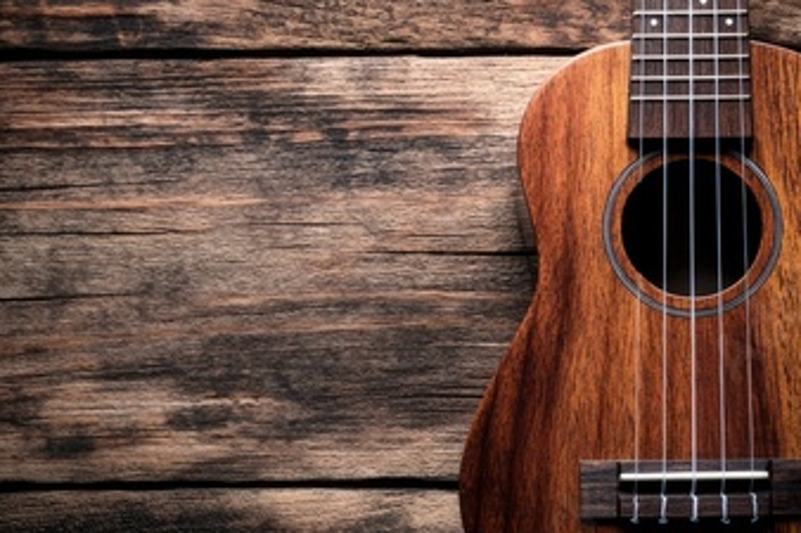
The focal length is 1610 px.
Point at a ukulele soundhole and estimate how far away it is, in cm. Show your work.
Position in the image: (693, 230)
Opposite edges: (605, 226), (778, 235)
Span in pixels = sqrt((778 - 605)**2 + (235 - 226)**2) = 173 px
Real span ~ 7.0 cm
Distance = focal length * real span / span in pixels = 1610 * 7.0 / 173 = 65.1 cm
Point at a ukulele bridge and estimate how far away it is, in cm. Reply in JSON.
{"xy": [693, 491], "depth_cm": 61.7}
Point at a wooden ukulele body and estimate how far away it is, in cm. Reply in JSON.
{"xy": [697, 399], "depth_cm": 62.1}
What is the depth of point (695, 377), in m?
0.621
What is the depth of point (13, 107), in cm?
70.6
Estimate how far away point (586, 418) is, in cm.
62.1
